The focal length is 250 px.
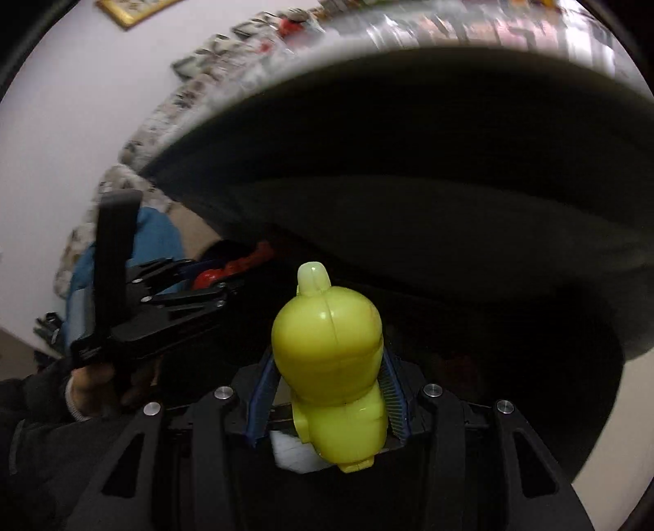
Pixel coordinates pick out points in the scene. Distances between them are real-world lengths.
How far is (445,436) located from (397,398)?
0.026m

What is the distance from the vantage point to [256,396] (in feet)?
0.251

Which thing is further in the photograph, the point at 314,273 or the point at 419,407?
the point at 314,273

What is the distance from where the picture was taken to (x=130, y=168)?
87.8 cm

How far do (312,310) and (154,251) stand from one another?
825 mm

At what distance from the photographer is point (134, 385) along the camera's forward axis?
133 mm

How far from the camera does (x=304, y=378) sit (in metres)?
0.085

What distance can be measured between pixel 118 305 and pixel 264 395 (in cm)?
9.4

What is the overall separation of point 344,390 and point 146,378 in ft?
0.517

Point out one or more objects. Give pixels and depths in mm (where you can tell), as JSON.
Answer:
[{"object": "floral sofa", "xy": [123, 176]}, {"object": "yellow plastic animal toy", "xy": [327, 327], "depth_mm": 79}]

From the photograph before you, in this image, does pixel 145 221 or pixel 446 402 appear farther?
pixel 145 221

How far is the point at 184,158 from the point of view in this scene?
196 millimetres

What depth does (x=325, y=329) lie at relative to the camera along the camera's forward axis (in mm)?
79

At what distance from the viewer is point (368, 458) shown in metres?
0.090

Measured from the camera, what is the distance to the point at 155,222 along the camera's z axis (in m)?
0.747

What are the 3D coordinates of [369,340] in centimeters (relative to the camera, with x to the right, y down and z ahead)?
(1.3, 1.9, 8.2)

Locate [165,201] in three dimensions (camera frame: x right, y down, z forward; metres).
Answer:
(-0.875, -0.437, 1.081)

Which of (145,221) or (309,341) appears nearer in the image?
(309,341)
